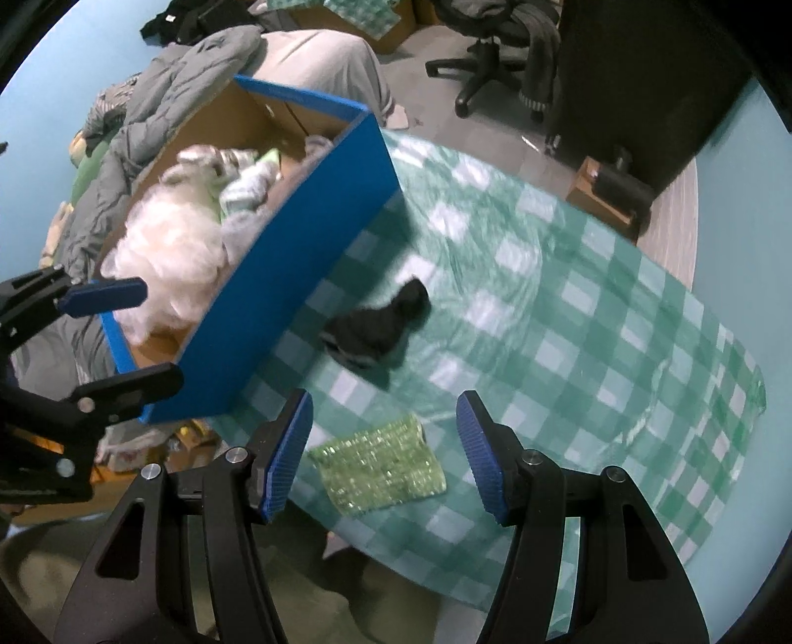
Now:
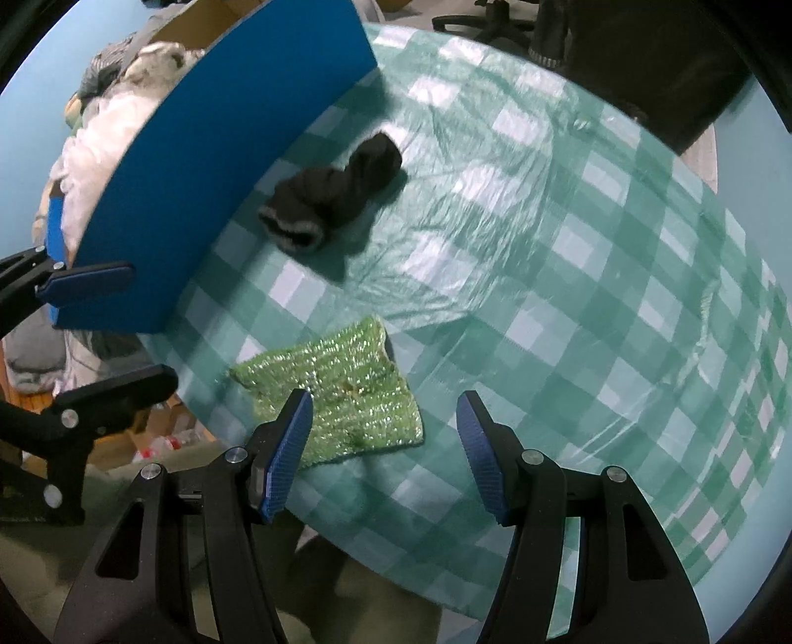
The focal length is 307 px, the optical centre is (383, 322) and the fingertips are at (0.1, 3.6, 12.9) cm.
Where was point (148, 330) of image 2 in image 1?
[214, 412]
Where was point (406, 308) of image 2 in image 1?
[433, 407]
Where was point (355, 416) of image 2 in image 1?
[401, 479]
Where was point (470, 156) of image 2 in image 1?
[478, 287]
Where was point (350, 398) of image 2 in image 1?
[398, 468]
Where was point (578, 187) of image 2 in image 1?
[557, 307]
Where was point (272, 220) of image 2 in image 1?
[333, 344]
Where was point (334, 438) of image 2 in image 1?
[387, 493]
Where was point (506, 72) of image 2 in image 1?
[508, 196]
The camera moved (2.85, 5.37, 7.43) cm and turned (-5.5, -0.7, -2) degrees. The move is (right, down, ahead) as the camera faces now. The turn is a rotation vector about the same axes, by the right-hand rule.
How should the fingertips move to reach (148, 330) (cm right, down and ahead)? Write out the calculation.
Match in image 1: (214, 412)
Lens distortion: too large to triangulate
Estimated depth ≈ 20.1 cm
Right of the camera ≈ -19.6 cm
Down from the camera ≈ 0.7 cm
Offset = (right, down, depth) - fingertips = (-19.6, 0.7, 20.1) - (0.1, 3.6, 12.9) = (-19.7, -2.9, 7.2) cm
Between the fingers? no
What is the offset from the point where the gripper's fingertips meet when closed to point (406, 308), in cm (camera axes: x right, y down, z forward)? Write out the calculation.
Match in image 1: (433, 407)
Lens distortion: small
With the camera's turn undone = (433, 407) rotated by (5.5, 0.7, 2) degrees = (433, 378)
Disparity in y = 378 - 308 = 70 px
Pixels from centre = 378 - 322 = 56 px
Depth = (focal length * move down - pixels from centre * move ahead) / disparity = (307 * 5.37 - 56 * 7.43) / 70 = (1648.59 - 416.08) / 70 = 1232.51 / 70 = 17.6 cm
Right of the camera = (x - centre x) * depth / focal length = (406 - 383) * 17.6 / 307 = 1.3 cm
Down from the camera = (y - centre y) * depth / focal length = (308 - 322) * 17.6 / 307 = -0.8 cm
Offset = (right, down, depth) - fingertips = (1.3, -0.8, 17.6) - (0.1, 3.6, 12.9) = (1.2, -4.4, 4.7) cm
Between the fingers? no
